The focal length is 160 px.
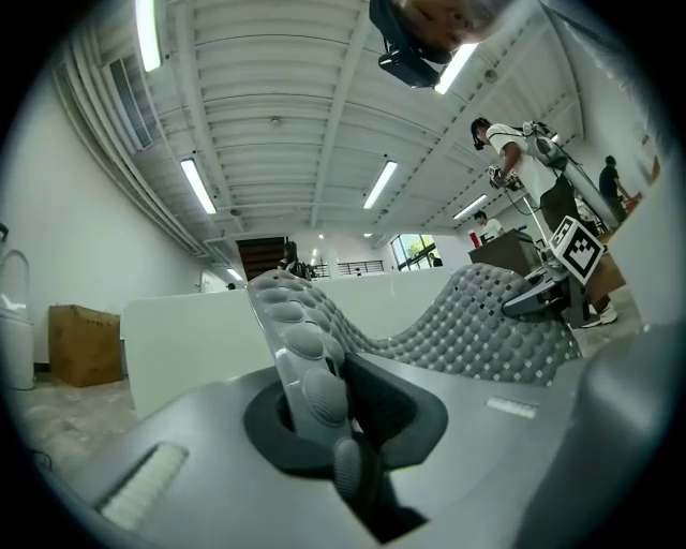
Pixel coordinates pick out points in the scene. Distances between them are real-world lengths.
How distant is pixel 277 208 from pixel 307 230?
85.4cm

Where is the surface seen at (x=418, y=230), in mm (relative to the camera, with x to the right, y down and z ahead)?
(2320, -1365, 4629)

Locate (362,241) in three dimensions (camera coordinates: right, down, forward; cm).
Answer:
(64.4, -106.3, 520.0)

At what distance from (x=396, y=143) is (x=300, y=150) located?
4.873ft

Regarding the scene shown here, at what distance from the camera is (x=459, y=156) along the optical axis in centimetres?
231.4

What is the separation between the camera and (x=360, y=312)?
53.2 cm

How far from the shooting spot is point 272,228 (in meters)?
3.42

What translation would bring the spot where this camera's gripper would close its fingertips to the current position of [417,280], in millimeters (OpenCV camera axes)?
(298, -28, 521)

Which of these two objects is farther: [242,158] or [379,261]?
[379,261]

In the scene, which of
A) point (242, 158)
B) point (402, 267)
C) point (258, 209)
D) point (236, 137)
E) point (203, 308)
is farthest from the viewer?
point (402, 267)

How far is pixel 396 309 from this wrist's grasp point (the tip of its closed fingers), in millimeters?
498

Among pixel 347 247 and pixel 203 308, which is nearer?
pixel 203 308

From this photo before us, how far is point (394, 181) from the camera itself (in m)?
2.94

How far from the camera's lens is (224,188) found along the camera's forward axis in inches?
83.80

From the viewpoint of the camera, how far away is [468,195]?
137.94 inches

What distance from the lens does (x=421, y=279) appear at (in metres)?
0.64

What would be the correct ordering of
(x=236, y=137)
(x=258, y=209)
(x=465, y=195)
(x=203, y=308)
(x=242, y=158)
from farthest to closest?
1. (x=465, y=195)
2. (x=258, y=209)
3. (x=242, y=158)
4. (x=236, y=137)
5. (x=203, y=308)

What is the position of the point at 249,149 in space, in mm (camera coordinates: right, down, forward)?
(-1322, -1762, 1760)

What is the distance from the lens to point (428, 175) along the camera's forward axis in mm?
2827

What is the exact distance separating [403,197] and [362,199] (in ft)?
2.93

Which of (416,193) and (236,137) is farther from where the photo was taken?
(416,193)

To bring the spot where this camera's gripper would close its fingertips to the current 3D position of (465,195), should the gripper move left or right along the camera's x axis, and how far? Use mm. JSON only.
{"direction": "right", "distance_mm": 3284}

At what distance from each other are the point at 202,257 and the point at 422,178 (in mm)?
5566

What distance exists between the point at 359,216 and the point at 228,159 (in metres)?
3.02

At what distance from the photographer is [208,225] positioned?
283.5 cm

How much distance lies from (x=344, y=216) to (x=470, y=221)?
4283 millimetres

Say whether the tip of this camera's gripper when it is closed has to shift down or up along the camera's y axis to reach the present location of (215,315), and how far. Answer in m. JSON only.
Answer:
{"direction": "down", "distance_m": 0.074}
